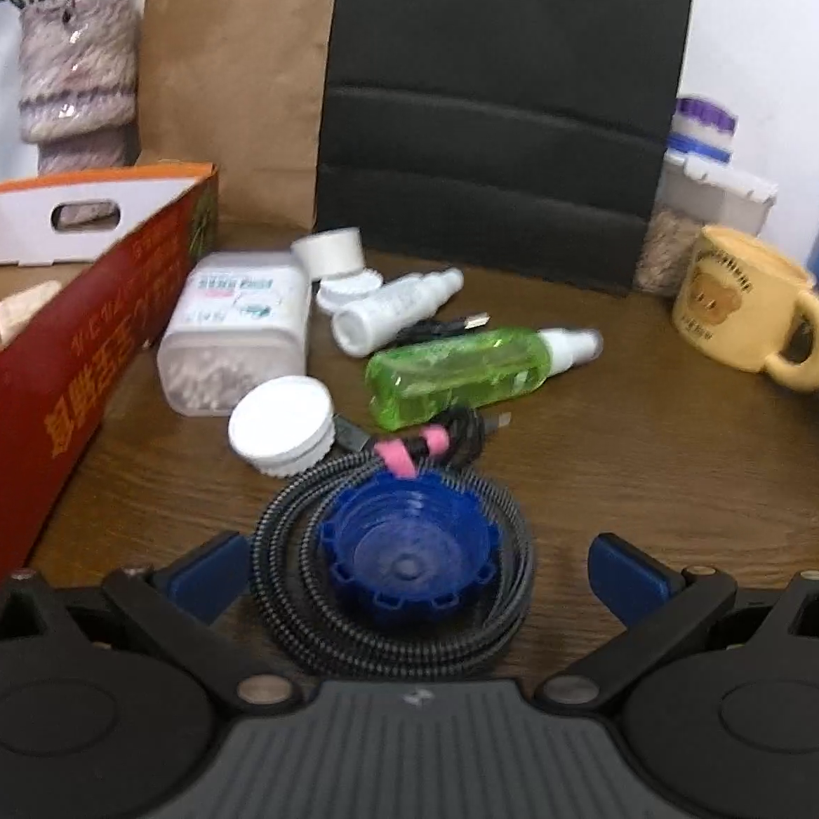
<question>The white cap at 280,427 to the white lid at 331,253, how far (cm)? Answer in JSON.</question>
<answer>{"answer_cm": 15.4}</answer>
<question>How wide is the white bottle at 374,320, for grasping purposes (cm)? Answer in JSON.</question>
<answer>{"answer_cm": 2.6}</answer>
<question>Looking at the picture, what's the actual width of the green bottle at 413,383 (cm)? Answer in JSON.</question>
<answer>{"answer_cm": 3.4}</answer>
